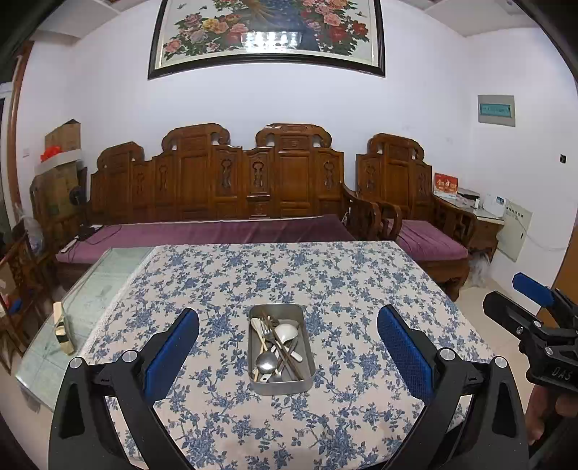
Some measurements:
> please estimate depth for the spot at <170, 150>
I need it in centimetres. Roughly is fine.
135
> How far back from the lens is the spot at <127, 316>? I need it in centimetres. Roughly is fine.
48
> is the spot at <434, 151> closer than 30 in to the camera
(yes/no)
No
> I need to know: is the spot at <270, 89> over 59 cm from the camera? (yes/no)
Yes
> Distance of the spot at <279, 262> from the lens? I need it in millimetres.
781
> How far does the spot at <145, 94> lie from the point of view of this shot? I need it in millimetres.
1148
